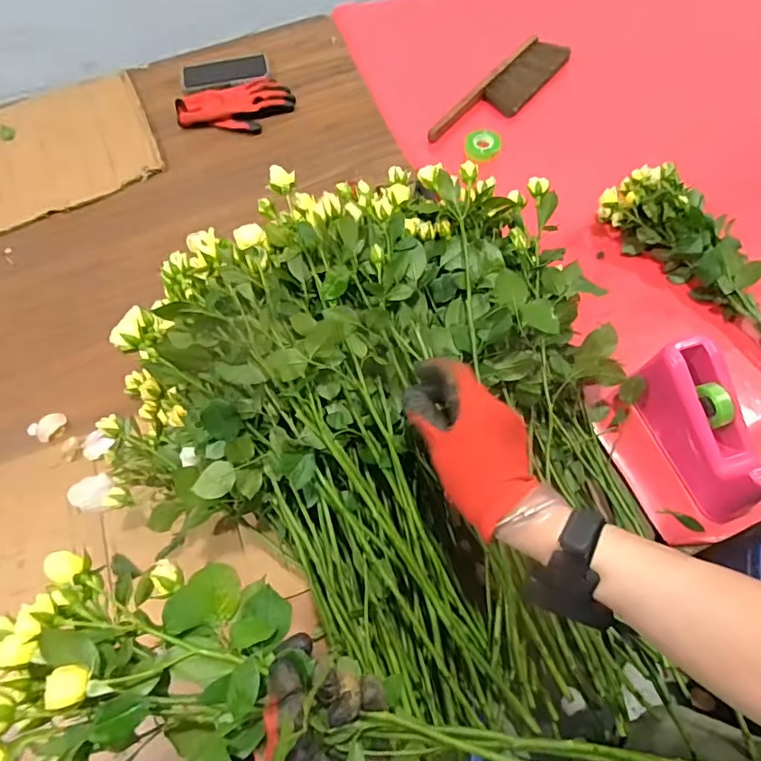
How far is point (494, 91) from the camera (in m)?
0.97
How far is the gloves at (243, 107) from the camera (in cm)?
98.3
